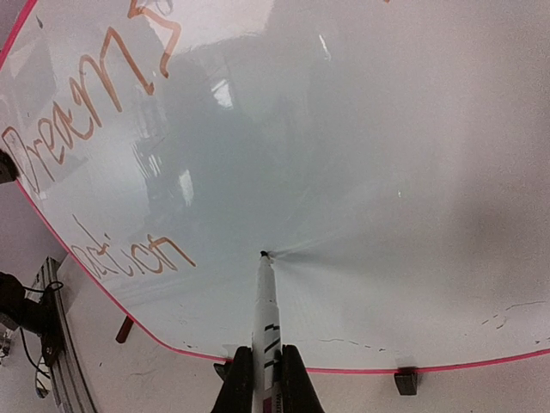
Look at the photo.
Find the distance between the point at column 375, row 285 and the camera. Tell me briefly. Roughly 13.7 cm.
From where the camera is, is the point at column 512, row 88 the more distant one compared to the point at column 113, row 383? no
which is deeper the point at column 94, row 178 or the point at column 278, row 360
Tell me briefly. Farther: the point at column 94, row 178
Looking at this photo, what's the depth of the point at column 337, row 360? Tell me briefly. Depth: 19.6 cm.
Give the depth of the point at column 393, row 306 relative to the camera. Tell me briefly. It's 14.3 cm away.
